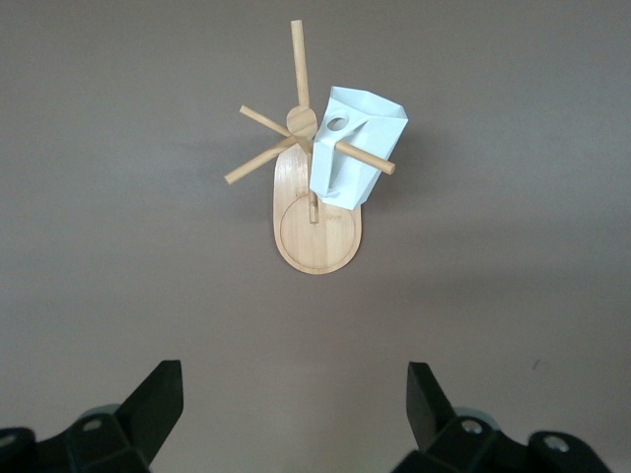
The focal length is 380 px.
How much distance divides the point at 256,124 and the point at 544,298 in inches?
21.15

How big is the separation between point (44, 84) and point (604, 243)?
3.015 ft

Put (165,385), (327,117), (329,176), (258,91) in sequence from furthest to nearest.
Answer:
(258,91), (329,176), (327,117), (165,385)

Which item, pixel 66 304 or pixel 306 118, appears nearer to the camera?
pixel 306 118

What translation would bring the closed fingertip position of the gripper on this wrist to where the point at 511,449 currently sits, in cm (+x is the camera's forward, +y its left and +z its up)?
(-6.2, -6.2, 0.6)

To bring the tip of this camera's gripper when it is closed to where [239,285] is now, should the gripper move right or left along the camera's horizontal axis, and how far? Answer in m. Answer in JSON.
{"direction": "left", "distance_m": 0.120}

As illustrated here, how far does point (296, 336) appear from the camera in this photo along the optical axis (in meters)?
0.64

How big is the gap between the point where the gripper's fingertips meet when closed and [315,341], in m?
0.48

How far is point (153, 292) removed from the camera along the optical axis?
0.63 metres

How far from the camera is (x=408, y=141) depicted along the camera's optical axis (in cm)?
59.0

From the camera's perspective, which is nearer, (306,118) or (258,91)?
(306,118)

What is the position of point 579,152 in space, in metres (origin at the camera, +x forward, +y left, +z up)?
(0.583, -0.401, 0.136)

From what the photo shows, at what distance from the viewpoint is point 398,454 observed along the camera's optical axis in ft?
2.15

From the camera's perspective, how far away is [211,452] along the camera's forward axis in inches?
26.30

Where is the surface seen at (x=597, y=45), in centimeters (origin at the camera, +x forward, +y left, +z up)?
(56.4, -41.5, 29.0)

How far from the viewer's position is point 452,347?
2.063 ft

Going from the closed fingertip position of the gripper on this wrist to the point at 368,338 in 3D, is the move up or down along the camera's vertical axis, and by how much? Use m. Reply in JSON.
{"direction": "down", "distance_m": 0.099}

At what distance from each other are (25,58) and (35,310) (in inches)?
16.06

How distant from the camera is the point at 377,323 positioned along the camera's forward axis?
628 millimetres

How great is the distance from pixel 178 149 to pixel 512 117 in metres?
0.52

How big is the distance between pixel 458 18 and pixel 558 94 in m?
0.19

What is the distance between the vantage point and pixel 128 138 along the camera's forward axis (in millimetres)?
603

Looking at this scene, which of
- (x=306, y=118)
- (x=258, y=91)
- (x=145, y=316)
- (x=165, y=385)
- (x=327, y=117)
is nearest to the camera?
(x=165, y=385)

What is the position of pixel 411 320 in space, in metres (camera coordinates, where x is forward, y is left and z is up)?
(0.625, -0.152, -0.131)

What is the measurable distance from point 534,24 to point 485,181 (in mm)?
240

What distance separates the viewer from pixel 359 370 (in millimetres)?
640

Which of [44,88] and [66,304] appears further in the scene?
[66,304]
